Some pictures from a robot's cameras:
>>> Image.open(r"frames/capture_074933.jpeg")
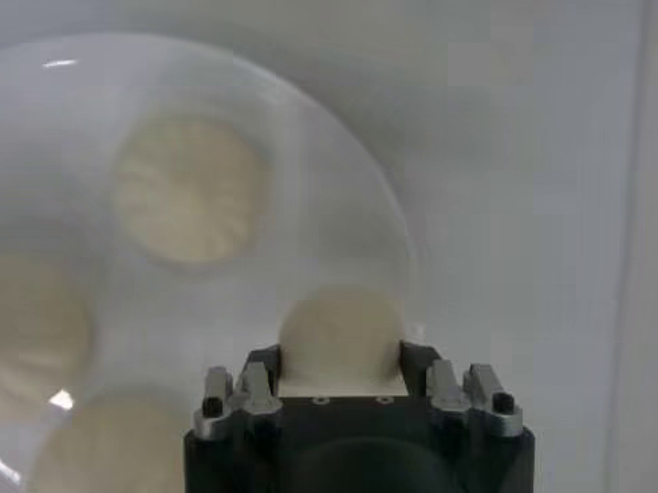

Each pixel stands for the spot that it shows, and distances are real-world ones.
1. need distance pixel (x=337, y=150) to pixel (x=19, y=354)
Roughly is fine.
Approximately 20 cm.
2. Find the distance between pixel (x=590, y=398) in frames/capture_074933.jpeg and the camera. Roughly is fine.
Approximately 37 cm.
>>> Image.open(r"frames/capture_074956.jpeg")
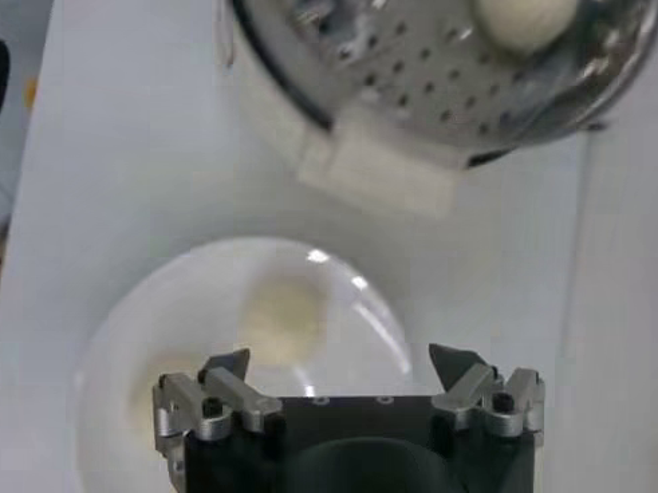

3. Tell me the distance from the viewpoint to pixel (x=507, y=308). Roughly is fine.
Approximately 51 cm.
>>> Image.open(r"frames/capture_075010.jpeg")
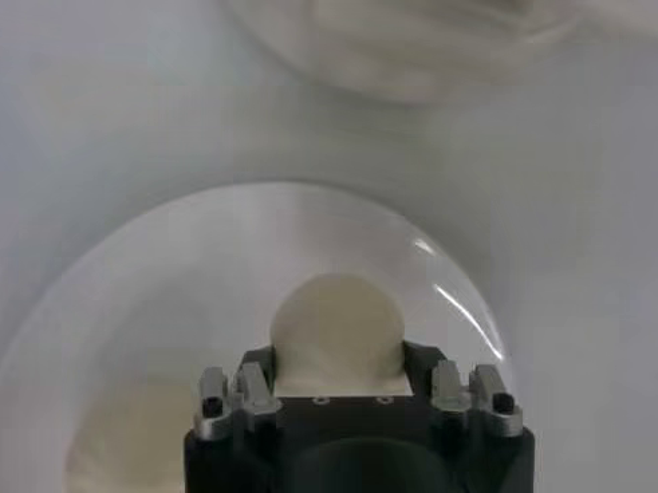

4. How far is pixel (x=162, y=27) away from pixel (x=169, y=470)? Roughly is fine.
Approximately 26 cm.
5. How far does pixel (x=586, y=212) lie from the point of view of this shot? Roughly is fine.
Approximately 34 cm.
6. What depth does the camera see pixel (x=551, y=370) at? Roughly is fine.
Approximately 33 cm.
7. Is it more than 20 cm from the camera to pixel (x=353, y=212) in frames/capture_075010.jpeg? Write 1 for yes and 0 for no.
1
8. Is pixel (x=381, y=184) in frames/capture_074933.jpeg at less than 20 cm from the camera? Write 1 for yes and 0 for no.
0
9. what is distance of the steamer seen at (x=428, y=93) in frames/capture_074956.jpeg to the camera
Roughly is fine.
Approximately 32 cm.
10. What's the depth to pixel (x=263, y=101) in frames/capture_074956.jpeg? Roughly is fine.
Approximately 33 cm.
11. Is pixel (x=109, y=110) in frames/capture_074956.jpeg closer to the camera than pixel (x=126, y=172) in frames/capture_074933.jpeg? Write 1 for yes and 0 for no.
0
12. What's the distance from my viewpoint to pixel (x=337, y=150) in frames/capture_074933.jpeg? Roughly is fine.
Approximately 27 cm.
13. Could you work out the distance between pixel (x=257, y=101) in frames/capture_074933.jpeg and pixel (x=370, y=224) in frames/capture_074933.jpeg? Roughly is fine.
Approximately 10 cm.
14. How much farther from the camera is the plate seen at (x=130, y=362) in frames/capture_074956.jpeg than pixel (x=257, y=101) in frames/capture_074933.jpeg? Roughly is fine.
13 cm.
